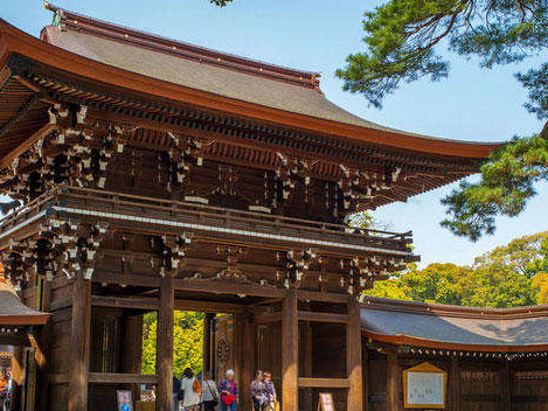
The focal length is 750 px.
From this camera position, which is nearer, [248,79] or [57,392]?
[57,392]

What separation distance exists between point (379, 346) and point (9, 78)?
12.7 metres

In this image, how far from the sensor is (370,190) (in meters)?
20.5

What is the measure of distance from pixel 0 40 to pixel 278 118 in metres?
6.24

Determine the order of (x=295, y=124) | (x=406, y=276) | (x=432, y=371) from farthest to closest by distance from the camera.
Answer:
(x=406, y=276), (x=432, y=371), (x=295, y=124)

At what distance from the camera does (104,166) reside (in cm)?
1647

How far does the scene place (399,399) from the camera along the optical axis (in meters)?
21.5

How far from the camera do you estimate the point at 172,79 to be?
18.7 m

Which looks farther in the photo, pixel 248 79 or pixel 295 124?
pixel 248 79

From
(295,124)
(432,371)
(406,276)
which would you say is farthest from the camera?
(406,276)

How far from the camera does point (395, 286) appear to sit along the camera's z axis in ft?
164

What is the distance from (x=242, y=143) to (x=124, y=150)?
2721 millimetres

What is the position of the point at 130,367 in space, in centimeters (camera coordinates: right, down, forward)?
(-347, 391, 1795)

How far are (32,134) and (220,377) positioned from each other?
931 cm

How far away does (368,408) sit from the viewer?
71.9 ft

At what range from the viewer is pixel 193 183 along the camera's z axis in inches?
720

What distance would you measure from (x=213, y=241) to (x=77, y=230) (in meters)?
3.28

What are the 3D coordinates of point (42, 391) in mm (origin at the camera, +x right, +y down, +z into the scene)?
(-5342, 4299, 17070)

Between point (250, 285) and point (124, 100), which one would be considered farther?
point (250, 285)

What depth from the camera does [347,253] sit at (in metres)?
19.0

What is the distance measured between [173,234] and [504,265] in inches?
1979

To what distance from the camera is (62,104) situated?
15.2 meters

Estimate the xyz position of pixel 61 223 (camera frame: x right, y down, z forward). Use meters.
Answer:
(-4.31, 0.37, 15.16)
